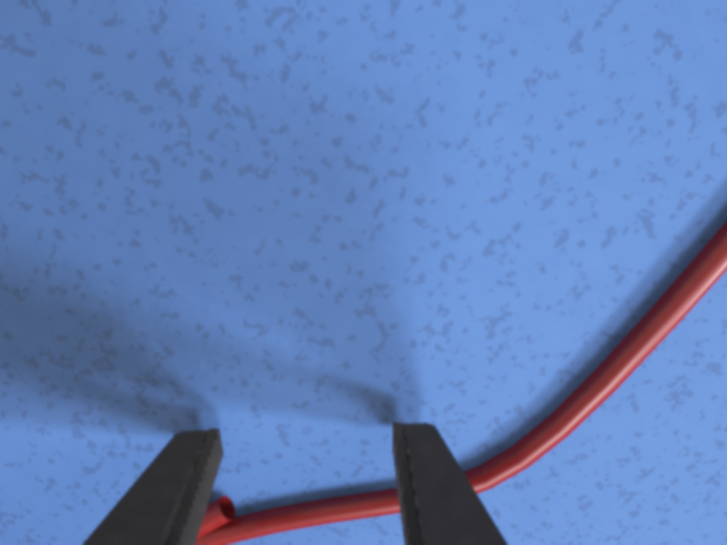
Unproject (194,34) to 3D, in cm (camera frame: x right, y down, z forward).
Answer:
(-2.6, -3.7, 7.2)

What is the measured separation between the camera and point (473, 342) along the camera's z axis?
0.096 m

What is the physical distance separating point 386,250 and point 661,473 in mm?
88

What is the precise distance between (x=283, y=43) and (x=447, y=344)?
2.48 inches

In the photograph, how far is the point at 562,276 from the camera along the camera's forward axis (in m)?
0.091

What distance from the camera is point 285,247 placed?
0.086m

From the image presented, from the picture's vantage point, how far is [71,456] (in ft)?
0.331

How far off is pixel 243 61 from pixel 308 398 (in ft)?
0.216

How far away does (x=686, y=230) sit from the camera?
0.089 m

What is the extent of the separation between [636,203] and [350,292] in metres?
0.055

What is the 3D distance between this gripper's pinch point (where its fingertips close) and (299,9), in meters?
0.079

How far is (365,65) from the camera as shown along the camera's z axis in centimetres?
7.5

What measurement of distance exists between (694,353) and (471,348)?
0.157ft

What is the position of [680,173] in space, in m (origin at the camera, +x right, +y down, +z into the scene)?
(0.057, -0.018, 0.085)

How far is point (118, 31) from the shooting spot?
2.81 inches

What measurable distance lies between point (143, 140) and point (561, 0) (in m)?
0.071

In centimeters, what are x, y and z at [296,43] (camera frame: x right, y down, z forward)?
(-1.1, -3.6, 7.3)

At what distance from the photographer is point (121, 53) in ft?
0.238

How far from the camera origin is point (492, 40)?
0.075 meters
